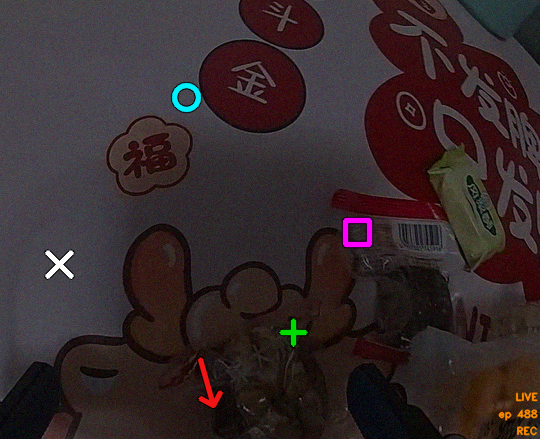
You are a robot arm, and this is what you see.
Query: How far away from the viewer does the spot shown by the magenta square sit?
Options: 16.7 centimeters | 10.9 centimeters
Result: 16.7 centimeters
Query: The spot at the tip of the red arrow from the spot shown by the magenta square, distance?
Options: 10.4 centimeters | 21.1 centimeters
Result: 10.4 centimeters
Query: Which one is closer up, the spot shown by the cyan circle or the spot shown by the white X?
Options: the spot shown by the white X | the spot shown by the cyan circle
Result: the spot shown by the white X
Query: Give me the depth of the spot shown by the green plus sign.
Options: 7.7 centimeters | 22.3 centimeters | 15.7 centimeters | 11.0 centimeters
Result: 11.0 centimeters
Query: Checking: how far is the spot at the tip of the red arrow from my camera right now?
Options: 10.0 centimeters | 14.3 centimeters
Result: 10.0 centimeters
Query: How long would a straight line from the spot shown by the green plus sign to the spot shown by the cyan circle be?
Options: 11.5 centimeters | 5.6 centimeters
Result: 11.5 centimeters
